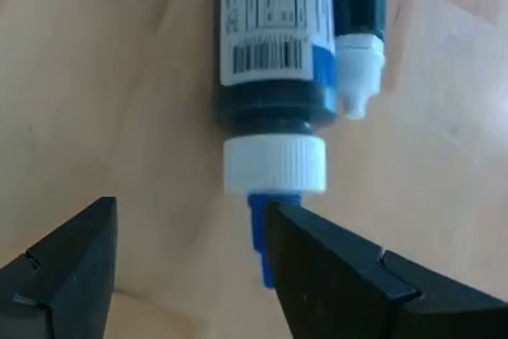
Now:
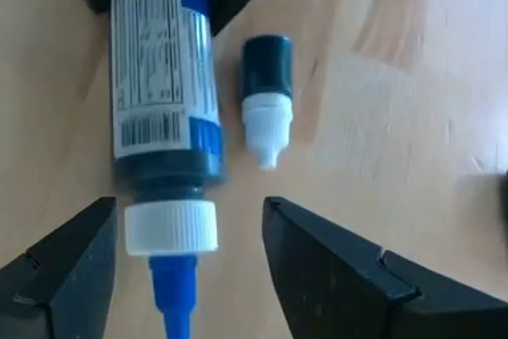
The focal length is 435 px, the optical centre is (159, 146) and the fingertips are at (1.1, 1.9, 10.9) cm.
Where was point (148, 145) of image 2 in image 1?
[264, 72]
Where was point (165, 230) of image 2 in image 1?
[269, 166]
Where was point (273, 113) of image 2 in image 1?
[364, 56]
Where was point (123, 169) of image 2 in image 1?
[228, 98]
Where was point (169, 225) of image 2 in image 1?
[276, 161]
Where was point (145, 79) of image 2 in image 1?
out of view
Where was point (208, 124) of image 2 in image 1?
[327, 54]
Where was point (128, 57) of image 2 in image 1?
out of view
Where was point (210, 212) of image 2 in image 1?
[319, 149]
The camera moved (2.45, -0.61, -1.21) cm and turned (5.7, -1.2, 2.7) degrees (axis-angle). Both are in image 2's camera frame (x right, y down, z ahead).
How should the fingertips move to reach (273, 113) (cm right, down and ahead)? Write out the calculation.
Same point in image 1: (364, 56)
Lens distortion: small
Without the rotation = (364, 56) rotated by (-5.7, 1.2, -2.7) degrees = (368, 90)
Parallax in x = 368 - 273 = 95 px
Pixels from centre = 368 - 159 = 209 px
Depth = (focal length · move right - pixels from centre · move ahead) / parallax = (435 · 2.45 - 209 · (-1.21)) / 95 = (1065.75 - (-252.89)) / 95 = 1318.64 / 95 = 13.9 cm
Right of the camera = (x - centre x) · depth / focal length = (273 - 159) · 13.9 / 435 = 3.6 cm
Down from the camera = (y - centre y) · depth / focal length = (113 - 146) · 13.9 / 435 = -1.1 cm
From the fingertips = (right, down, depth) - fingertips = (3.6, -1.1, 13.9) - (1.1, 1.9, 10.9) = (2.5, -3.0, 3.0) cm
Between the fingers? no
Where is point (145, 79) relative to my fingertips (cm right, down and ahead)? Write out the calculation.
Same point in image 1: out of view, so can't triangulate
Depth by eye ≈ 12.4 cm
Right of the camera = (x - centre x) · depth / focal length = (145 - 159) · 12.4 / 435 = -0.4 cm
Down from the camera = (y - centre y) · depth / focal length = (79 - 146) · 12.4 / 435 = -1.9 cm
From the fingertips = (right, down, depth) - fingertips = (-0.4, -1.9, 12.4) - (1.1, 1.9, 10.9) = (-1.5, -3.8, 1.5) cm
Between the fingers? no
